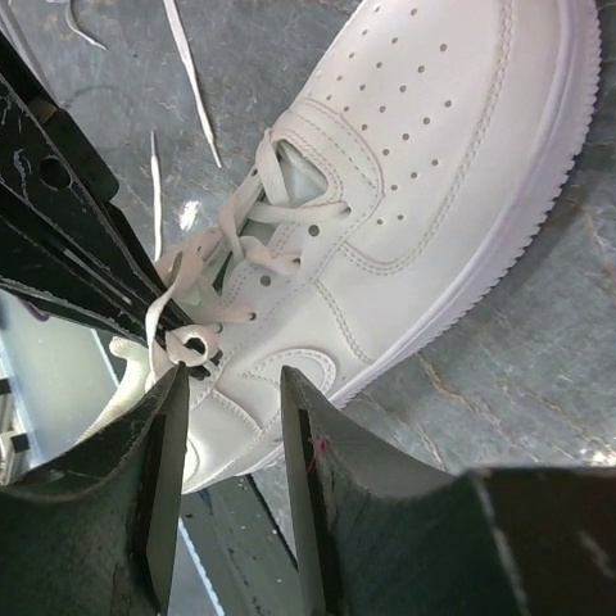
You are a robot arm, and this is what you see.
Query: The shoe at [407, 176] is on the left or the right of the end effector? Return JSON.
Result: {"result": "right"}
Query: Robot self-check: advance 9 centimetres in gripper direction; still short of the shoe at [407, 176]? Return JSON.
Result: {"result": false}
